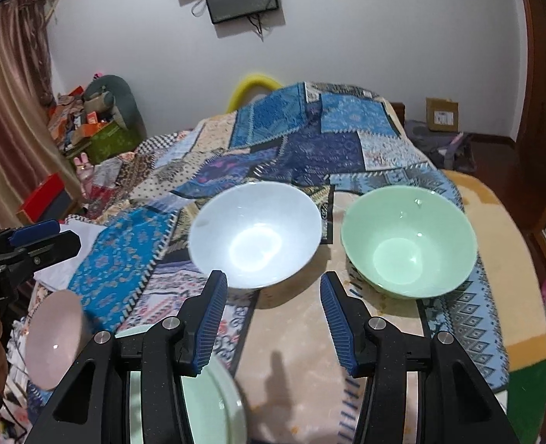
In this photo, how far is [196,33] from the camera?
42.86 inches

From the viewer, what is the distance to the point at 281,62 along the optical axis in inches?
48.02

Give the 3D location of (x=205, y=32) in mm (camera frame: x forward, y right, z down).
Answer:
(1087, -412, -1163)

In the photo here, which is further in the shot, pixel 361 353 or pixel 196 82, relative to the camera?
pixel 196 82

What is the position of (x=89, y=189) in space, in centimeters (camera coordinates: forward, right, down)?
(84.7, -83.0, -14.5)

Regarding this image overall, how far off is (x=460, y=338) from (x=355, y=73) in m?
1.51

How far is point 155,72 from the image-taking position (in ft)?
4.16

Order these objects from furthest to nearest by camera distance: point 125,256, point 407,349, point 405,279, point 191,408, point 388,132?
point 388,132, point 125,256, point 405,279, point 191,408, point 407,349

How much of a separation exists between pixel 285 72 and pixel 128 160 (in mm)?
1031

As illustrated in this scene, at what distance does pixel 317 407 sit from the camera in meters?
0.15

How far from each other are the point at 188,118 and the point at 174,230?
1455mm

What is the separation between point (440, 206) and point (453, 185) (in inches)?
2.24

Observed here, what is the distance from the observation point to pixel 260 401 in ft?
0.52

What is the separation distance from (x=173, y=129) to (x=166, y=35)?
2.370ft

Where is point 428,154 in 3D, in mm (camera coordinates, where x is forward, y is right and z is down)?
(1136, 905, -387)

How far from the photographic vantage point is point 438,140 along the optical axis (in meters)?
1.06

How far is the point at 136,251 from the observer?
35.0cm

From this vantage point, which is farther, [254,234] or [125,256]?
[125,256]

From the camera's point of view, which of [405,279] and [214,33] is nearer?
[405,279]

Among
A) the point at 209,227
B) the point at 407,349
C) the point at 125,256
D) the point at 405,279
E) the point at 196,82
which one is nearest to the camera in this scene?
the point at 407,349

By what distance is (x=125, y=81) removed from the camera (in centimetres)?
127.9

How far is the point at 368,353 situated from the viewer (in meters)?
0.07

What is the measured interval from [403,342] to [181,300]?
234mm
